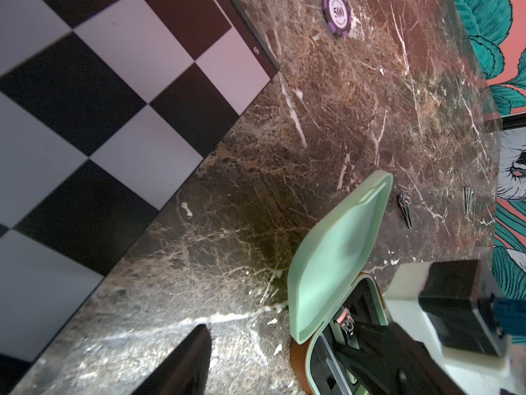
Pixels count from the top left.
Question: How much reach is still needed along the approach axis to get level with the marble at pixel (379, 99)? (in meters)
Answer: 0.234m

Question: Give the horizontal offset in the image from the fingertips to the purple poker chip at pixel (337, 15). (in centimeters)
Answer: right 4.0cm

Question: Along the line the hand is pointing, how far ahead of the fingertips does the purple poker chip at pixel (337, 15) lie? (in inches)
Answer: 8.3in

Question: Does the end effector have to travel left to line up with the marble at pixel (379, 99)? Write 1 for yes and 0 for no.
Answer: 0

